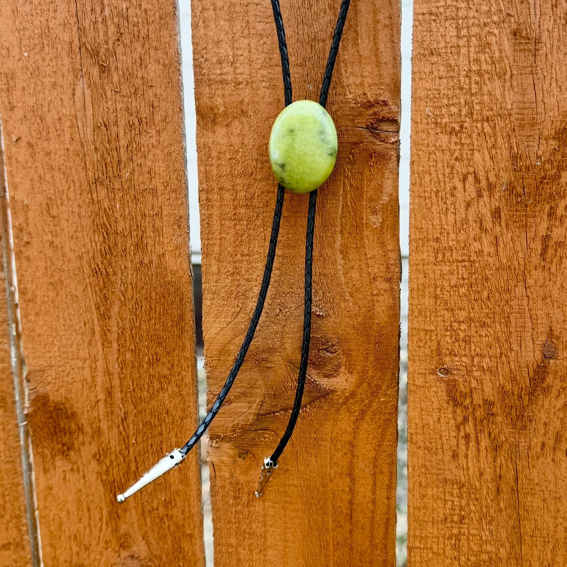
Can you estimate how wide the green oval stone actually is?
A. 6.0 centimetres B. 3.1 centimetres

B

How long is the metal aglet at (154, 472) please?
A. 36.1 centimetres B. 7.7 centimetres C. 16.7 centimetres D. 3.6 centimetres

D

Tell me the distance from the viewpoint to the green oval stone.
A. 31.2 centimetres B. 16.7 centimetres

A

